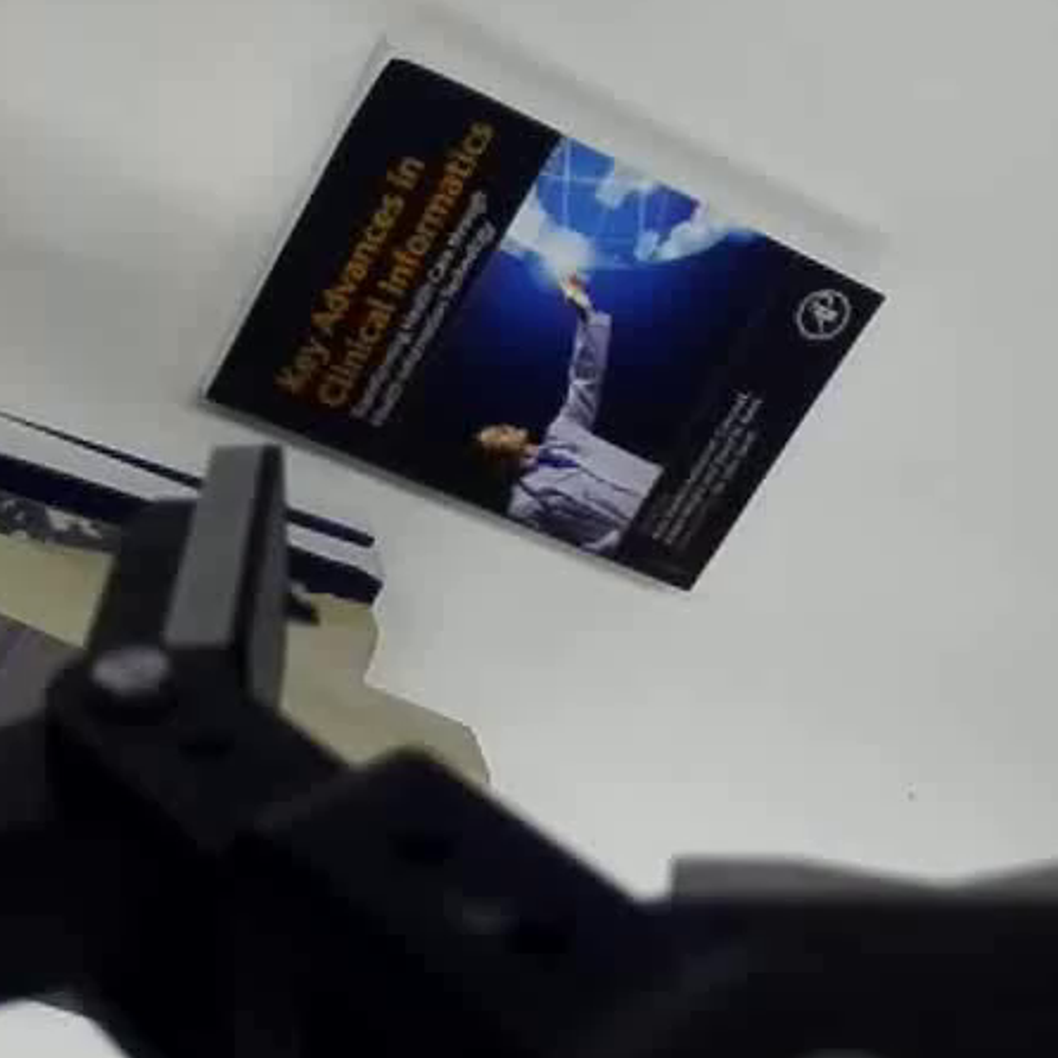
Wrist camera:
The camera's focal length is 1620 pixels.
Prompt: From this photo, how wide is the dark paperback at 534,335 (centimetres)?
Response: Around 15.3 cm

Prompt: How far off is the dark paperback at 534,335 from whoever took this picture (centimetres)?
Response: Around 63.4 cm

